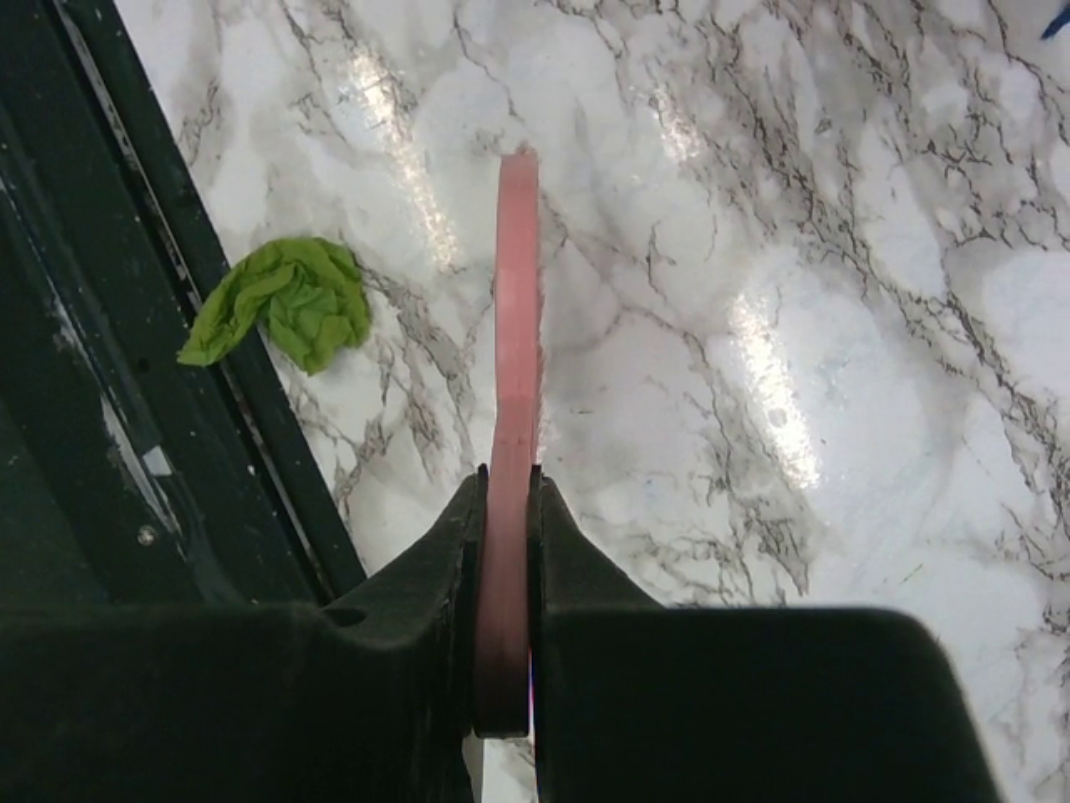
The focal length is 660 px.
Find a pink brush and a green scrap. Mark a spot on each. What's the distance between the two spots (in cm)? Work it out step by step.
Pink brush: pixel (519, 296), depth ≈ 15.3 cm
Green scrap: pixel (298, 288), depth ≈ 30.4 cm
Gap across the image ≈ 11.1 cm
Depth gap = 30.4 − 15.3 = 15.1 cm
Distance = √(gap across the image² + depth gap²) = √(11.1² + 15.1²) = 18.7 cm
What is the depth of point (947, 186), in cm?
26.4
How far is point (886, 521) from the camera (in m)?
0.30
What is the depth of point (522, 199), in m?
0.16
